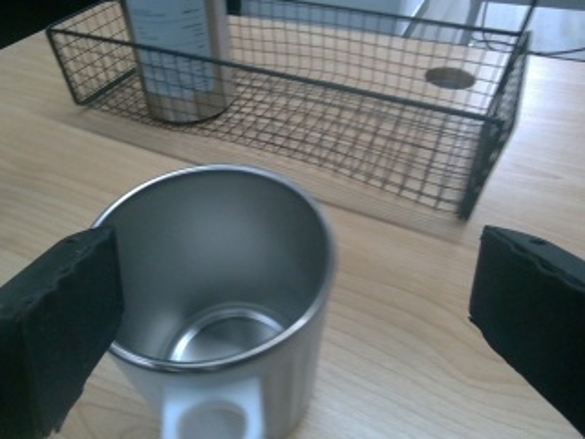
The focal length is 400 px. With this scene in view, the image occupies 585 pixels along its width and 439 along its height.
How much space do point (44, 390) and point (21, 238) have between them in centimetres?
26.0

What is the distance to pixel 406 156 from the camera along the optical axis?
33.1 cm

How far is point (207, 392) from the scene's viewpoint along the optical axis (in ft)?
0.401

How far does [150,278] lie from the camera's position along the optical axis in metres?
0.180

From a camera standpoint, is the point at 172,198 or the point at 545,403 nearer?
the point at 172,198

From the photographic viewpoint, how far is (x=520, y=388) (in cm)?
20.3

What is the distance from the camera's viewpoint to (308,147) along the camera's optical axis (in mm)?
339

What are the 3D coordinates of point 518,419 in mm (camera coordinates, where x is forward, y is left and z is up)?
(194, -105, -94)

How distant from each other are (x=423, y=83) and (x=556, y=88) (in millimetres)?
124

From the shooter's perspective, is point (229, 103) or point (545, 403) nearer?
point (545, 403)

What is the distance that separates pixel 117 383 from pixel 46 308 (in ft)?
0.537

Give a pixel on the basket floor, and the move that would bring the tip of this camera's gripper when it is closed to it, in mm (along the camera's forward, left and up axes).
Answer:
(448, 77), offset (315, -162, 155)

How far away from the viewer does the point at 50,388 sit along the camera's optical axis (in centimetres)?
6.0

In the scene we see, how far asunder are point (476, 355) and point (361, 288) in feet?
0.224

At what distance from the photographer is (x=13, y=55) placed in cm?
48.7

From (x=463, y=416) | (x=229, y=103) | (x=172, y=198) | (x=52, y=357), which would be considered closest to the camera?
(x=52, y=357)

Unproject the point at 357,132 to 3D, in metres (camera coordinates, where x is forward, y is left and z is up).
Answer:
(0.355, -0.056, 0.076)

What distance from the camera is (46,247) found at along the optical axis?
0.261 m
